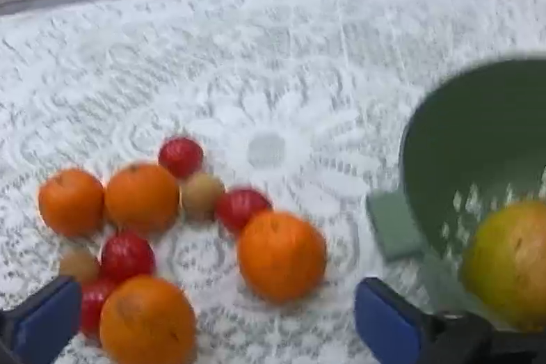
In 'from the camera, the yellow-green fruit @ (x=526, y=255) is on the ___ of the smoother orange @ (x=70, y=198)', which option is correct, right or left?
right
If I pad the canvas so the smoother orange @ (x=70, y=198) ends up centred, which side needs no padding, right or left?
right
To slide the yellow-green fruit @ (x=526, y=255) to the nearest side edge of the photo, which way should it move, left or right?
right
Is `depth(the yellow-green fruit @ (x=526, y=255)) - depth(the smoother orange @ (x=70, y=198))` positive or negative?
negative
